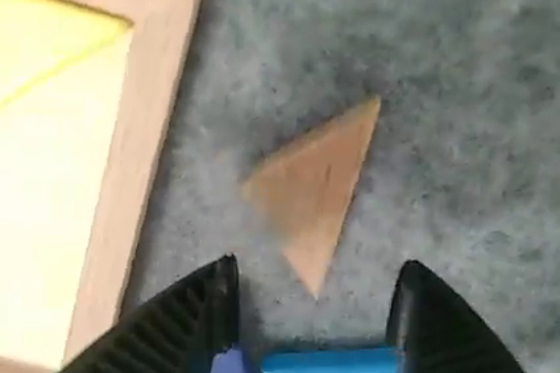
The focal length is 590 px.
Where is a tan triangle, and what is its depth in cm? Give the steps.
Pixel: (302, 189)
Edge pixels: (259, 169), (350, 198)
Span in pixels = √((350 - 259)² + (198 - 169)²) = 96 px
Actual span ≈ 2.1 cm
Depth = focal length × actual span / span in pixels = 590 × 2.1 / 96 = 12.9 cm
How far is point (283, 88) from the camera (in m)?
0.124
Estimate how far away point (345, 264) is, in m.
0.143
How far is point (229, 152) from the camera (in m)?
0.130
